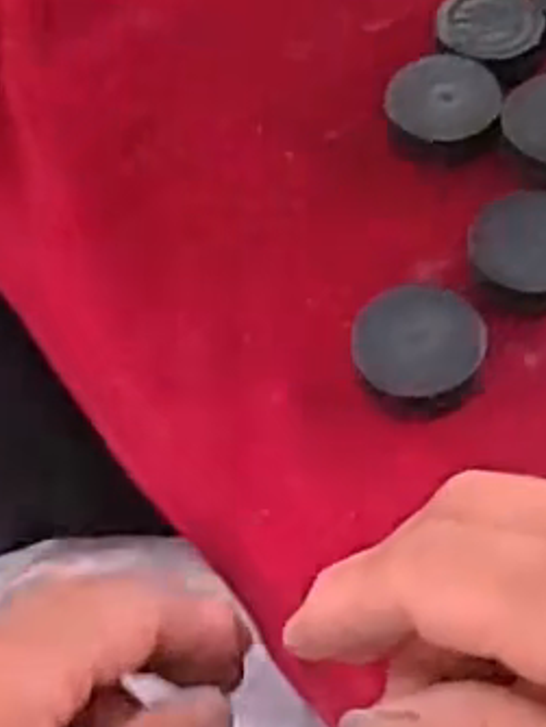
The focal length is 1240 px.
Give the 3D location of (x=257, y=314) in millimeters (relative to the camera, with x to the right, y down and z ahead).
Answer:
(-4, -13, 323)

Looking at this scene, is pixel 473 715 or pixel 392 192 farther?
pixel 392 192

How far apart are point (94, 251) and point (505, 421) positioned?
4.83 inches

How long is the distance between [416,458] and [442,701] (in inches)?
3.16

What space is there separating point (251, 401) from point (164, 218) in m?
0.07

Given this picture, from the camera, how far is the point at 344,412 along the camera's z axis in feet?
1.00

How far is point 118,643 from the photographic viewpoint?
26.6cm

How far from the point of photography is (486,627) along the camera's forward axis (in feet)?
0.71

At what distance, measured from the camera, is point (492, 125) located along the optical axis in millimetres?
345

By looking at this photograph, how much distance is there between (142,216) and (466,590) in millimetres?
164

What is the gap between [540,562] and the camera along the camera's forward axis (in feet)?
0.71

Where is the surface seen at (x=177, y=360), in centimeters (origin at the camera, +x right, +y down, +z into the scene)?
(-2.4, -0.1, 32.3)

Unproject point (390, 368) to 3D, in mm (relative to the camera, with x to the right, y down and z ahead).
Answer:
(29, 1, 307)

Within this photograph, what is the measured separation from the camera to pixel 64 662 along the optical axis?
25.5cm

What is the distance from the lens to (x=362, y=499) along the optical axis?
0.30m

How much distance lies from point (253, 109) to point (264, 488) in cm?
12.1

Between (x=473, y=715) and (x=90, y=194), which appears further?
(x=90, y=194)

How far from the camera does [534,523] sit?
226mm

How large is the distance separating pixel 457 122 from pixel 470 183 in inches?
0.83

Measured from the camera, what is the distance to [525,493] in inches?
9.31
